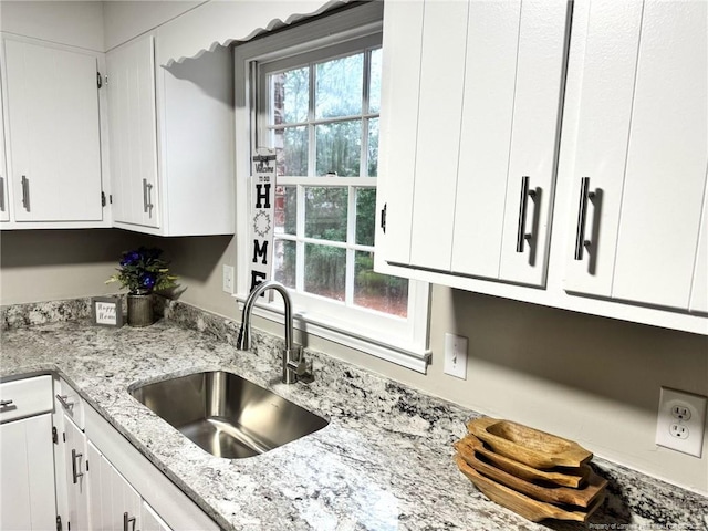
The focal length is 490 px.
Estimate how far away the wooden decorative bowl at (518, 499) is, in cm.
99.1
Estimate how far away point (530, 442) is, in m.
1.078
